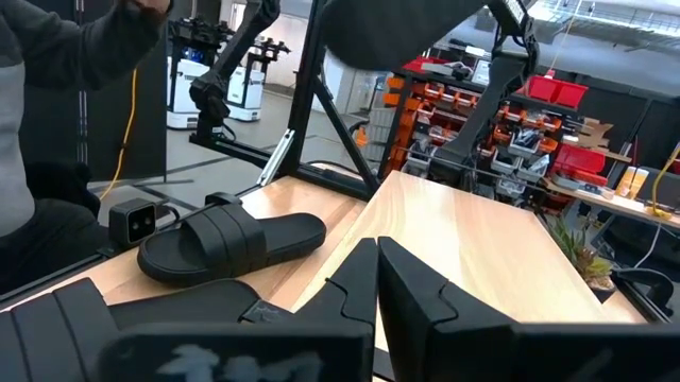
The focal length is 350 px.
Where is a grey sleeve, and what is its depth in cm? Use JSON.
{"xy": [77, 56], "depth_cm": 59.8}
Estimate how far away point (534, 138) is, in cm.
209.9
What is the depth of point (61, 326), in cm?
23.6
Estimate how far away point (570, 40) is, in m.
3.880
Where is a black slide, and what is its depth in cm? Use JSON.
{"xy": [225, 244], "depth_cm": 39.7}
